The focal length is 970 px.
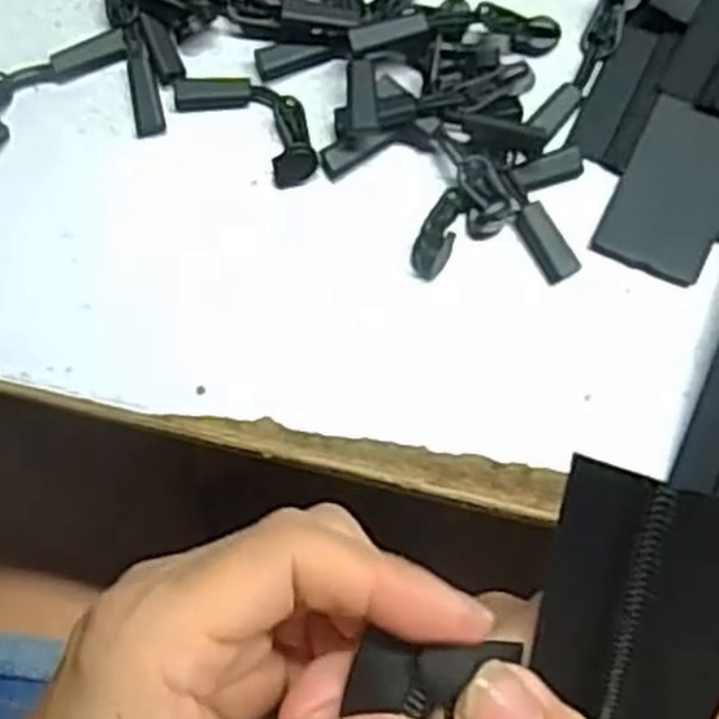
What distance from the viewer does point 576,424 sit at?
0.948 ft

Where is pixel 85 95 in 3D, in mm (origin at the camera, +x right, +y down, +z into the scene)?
(-87, -84, 296)

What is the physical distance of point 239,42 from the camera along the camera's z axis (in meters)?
0.299

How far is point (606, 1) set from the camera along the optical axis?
1.009 ft

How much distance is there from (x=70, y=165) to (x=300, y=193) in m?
0.073

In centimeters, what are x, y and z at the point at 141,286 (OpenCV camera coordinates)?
(-6.7, -2.2, 28.7)

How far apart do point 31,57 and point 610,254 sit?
7.33 inches

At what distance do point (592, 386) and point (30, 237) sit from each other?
172 millimetres

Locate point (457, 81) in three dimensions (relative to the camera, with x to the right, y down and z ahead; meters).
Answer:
(0.027, -0.084, 0.300)

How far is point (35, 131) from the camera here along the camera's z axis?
29.4 centimetres

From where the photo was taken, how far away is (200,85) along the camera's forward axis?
0.971ft

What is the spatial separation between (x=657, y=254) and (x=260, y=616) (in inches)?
6.84

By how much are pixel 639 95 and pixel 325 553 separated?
7.51 inches

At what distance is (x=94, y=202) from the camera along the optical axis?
29.0 centimetres

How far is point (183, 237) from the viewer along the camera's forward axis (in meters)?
0.290

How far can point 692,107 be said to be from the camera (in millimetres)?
303

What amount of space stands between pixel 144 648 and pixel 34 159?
17.9 centimetres

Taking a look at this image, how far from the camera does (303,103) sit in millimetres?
300
